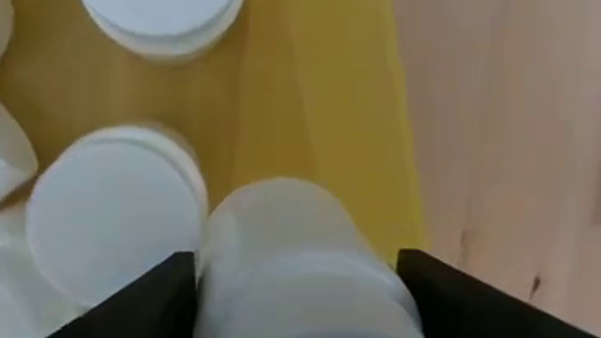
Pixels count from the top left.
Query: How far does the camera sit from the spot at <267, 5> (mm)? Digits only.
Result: 180
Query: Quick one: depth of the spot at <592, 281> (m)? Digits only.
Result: 0.22
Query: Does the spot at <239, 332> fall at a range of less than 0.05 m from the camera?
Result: no
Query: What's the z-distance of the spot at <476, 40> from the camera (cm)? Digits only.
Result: 20
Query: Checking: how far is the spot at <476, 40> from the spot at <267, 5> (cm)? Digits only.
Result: 8
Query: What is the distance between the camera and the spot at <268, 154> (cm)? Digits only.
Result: 19
